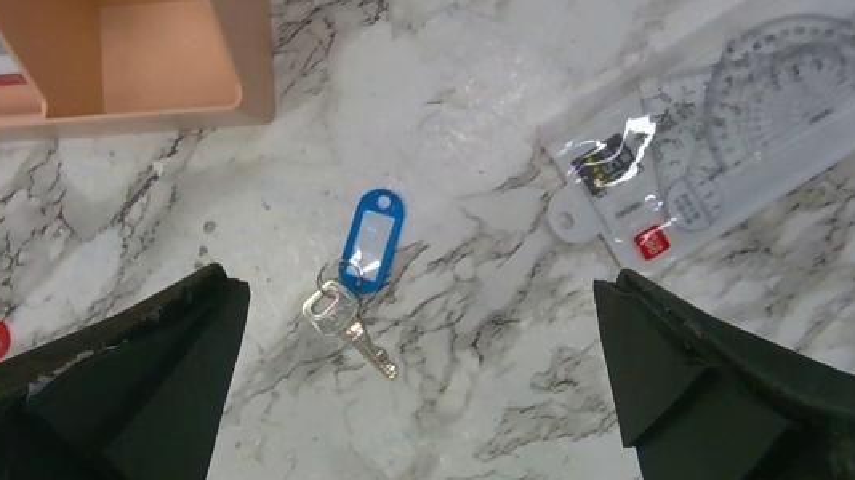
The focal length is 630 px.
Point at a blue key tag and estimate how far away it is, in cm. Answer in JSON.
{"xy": [370, 248], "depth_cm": 28.8}
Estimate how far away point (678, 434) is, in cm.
10.2
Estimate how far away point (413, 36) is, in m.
0.288
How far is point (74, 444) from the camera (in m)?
0.083
